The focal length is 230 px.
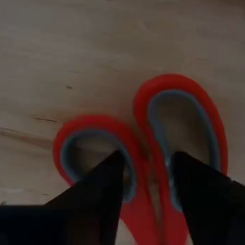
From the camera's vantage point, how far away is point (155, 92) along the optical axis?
9.0 cm

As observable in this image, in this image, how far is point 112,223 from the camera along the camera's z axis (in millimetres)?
76

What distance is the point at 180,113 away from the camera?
0.093m

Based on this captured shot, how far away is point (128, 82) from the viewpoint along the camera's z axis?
0.092 metres

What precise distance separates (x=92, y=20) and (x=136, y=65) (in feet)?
0.077

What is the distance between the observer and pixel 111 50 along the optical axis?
8.8 cm

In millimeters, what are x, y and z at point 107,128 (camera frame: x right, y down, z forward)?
(-6, 2, 95)

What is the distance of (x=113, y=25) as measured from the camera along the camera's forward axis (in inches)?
3.35

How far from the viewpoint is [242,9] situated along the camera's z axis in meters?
0.080

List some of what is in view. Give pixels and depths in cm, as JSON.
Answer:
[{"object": "red inner rims", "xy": [163, 188], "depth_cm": 10.3}]

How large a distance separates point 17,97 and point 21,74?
11 millimetres

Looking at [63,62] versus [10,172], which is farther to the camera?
[10,172]

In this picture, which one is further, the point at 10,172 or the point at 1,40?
the point at 10,172

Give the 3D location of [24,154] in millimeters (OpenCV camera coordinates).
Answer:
(-46, 15, 108)

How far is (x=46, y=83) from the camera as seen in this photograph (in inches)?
3.73

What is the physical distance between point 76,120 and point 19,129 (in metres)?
0.028
